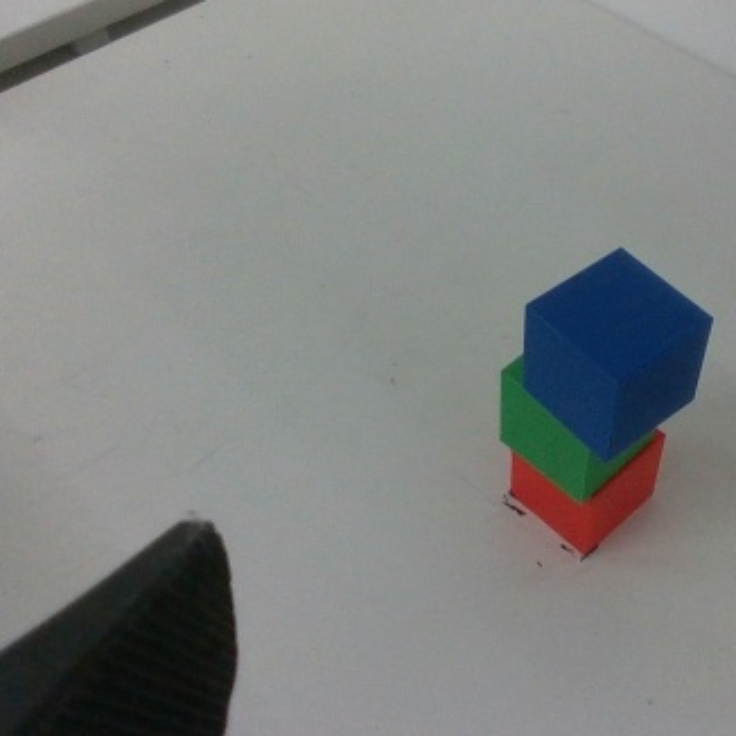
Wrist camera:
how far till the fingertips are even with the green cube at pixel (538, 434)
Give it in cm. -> 29.3 centimetres.
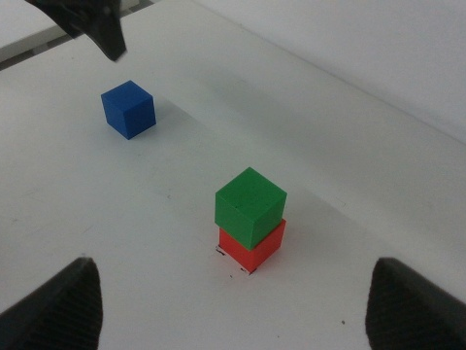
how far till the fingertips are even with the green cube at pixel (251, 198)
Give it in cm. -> 28.6 centimetres.
